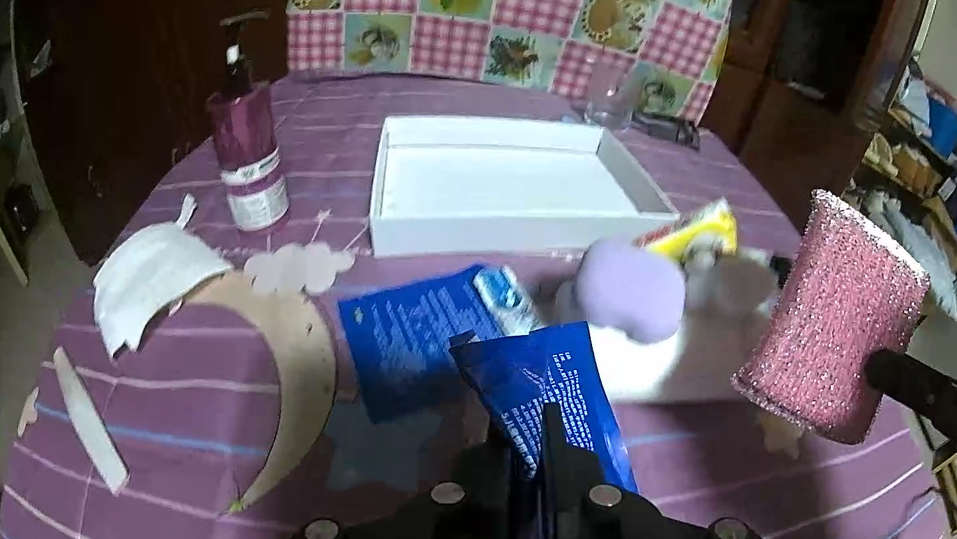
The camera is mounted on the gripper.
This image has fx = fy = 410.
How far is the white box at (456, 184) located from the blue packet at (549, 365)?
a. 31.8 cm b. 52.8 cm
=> a
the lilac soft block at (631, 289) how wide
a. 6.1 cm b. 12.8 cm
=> a
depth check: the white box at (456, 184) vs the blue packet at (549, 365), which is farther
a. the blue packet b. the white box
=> b
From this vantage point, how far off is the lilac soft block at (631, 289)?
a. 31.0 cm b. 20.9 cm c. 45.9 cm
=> b
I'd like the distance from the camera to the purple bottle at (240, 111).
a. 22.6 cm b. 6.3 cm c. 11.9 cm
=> a
